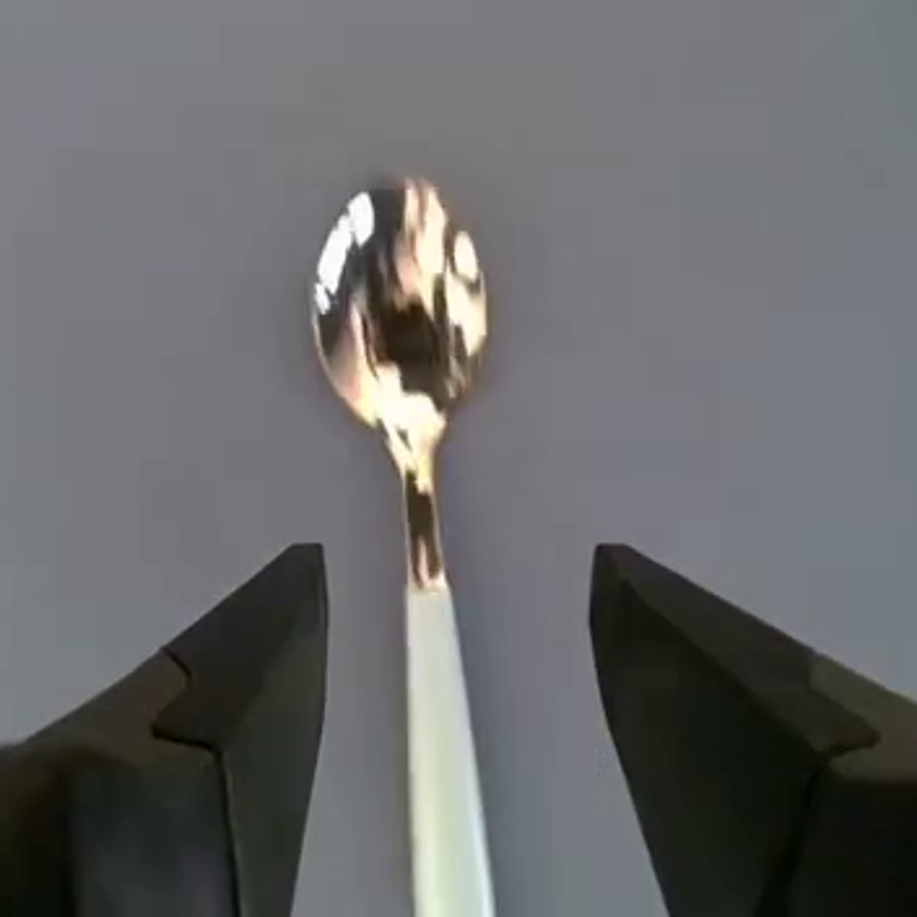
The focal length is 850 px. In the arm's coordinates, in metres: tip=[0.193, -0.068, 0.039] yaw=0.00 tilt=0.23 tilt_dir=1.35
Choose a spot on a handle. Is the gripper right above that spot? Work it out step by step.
Handle: pixel (435, 736)
Going straight down, the gripper lands at: (427, 507)
Gap right in the picture ≈ 0.002 m
Gap up in the picture ≈ -0.046 m
Picture right, in the arm's axes = (cos(yaw), sin(yaw)) = (cos(0.00), sin(0.00)) = (1.000, 0.000)
Picture up, in the arm's axes = (-sin(yaw), cos(yaw)) = (0.000, 1.000)
Move = gap right × picture right + gap up × picture up = 0.002 × (1.000, 0.000) + (-0.046) × (0.000, 1.000) = (0.002, -0.046) m
New position = tip + move = (0.193, -0.068) + (0.002, -0.046) = (0.195, -0.114) m
Distance to move = √(0.002² + (-0.046)²) = 0.046 m
Lined up (within 0.02 m)? 0.046 ≥ 0.02, so no
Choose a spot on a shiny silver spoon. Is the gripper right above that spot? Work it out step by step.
Shiny silver spoon: pixel (403, 300)
Going straight down, the gripper lands at: (427, 507)
Gap right in the picture ≈ -0.005 m
Gap up in the picture ≈ 0.039 m
Picture right, in the arm's axes = (cos(yaw), sin(yaw)) = (cos(0.00), sin(0.00)) = (1.000, 0.000)
Picture up, in the arm's axes = (-sin(yaw), cos(yaw)) = (0.000, 1.000)
Move = gap right × picture right + gap up × picture up = -0.005 × (1.000, 0.000) + 0.039 × (0.000, 1.000) = (-0.005, 0.039) m
New position = tip + move = (0.193, -0.068) + (-0.005, 0.039) = (0.188, -0.029) m
Distance to move = √((-0.005)² + 0.039²) = 0.039 m
Lined up (within 0.02 m)? 0.039 ≥ 0.02, so no
